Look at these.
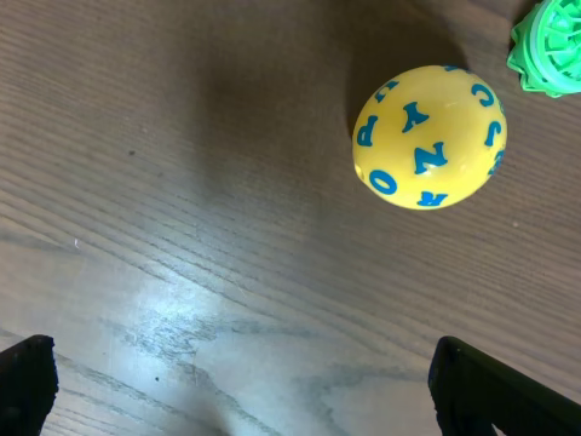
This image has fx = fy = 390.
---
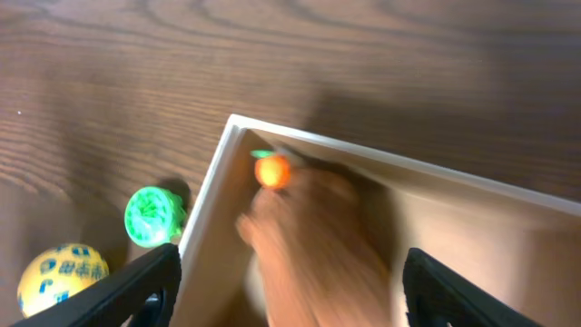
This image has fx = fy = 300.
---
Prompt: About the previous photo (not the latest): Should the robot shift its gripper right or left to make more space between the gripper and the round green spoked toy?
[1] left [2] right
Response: 1

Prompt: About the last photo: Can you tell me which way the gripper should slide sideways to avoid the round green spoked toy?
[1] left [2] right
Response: 2

